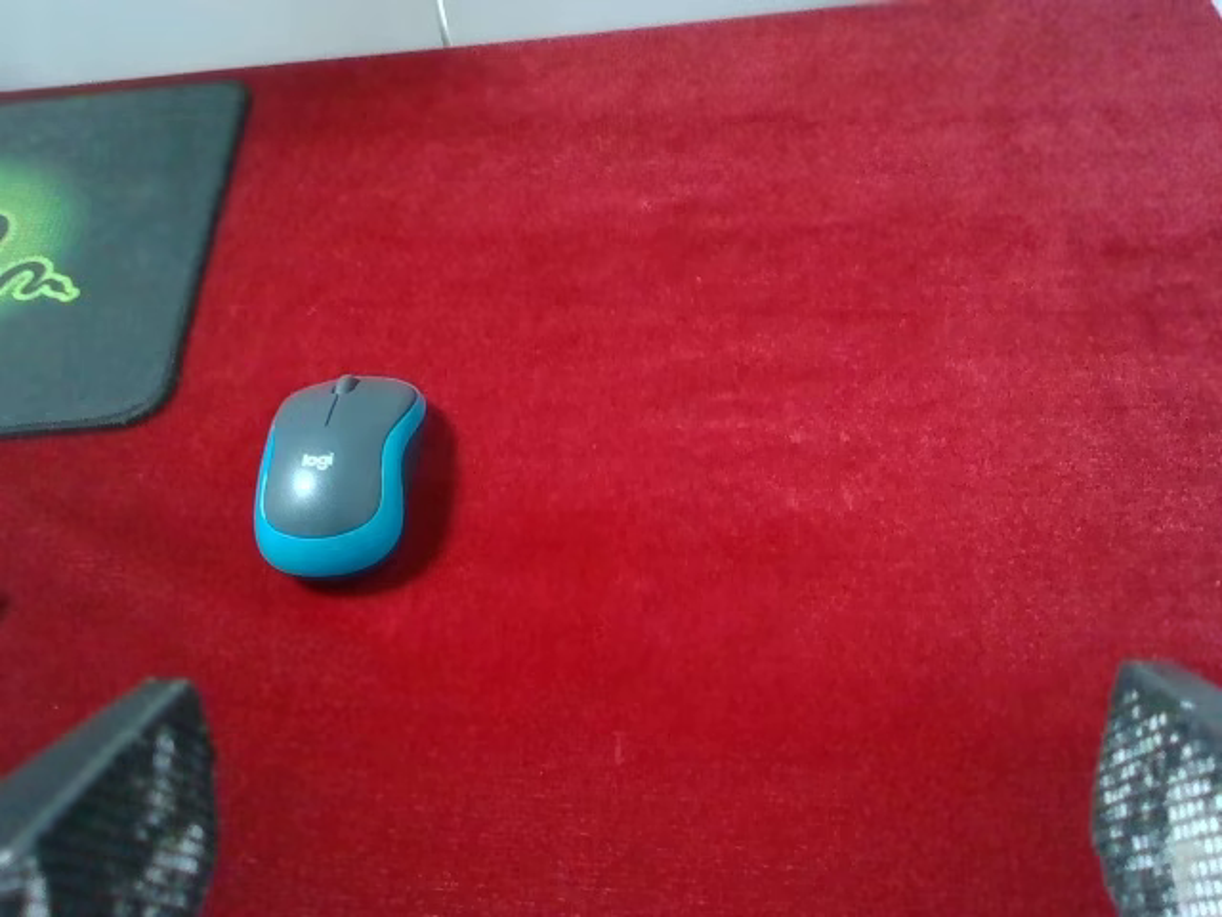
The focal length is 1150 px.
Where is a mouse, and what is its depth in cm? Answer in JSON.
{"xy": [340, 438], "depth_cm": 42.5}
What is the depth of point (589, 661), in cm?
39.8
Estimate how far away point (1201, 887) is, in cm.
10.3
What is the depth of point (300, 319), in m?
0.520
